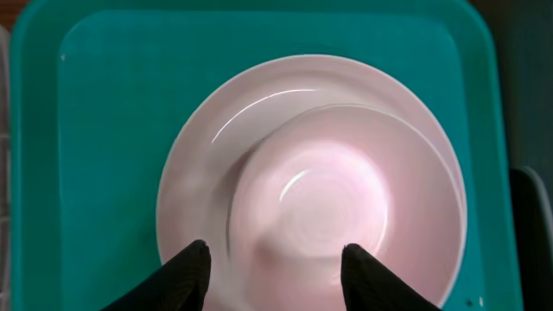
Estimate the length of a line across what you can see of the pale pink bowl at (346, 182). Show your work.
Physical size ≈ 14.7 cm
Opposite edges: (230, 213), (462, 201)
Size in pixels = √((462 − 230)² + (213 − 201)²) = 232 px
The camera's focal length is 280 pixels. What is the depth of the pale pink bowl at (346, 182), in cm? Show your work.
Distance = focal length × physical size / size in pixels = 280 × 14.7 / 232 = 17.7 cm
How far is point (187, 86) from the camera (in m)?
0.178
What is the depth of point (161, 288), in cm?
6.2
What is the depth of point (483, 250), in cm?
19.9
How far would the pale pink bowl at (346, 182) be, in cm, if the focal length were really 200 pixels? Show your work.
Distance = focal length × physical size / size in pixels = 200 × 14.7 / 232 = 12.7 cm
